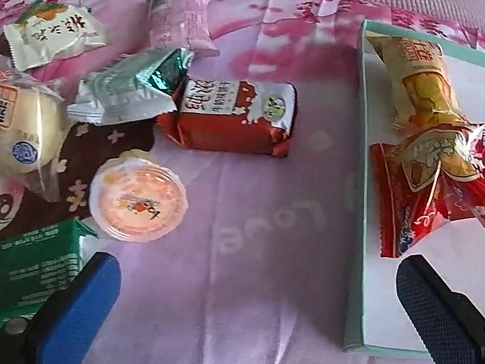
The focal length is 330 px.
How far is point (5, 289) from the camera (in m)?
0.115
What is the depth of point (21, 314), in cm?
11.0
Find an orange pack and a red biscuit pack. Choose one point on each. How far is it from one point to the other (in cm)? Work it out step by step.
Orange pack: at (421, 84), depth ≈ 18.2 cm
Red biscuit pack: at (233, 116), depth ≈ 18.1 cm
Difference in the image plane ≈ 11.5 cm
Depth difference = 18.2 − 18.1 = 0.1 cm
Straight-line distance = √(difference in the image plane² + depth difference²) = √(11.5² + 0.1²) = 11.5 cm
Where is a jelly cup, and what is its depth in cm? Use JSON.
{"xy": [138, 198], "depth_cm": 15.0}
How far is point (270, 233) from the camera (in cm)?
16.3
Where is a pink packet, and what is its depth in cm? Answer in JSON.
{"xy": [179, 19], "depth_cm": 22.9}
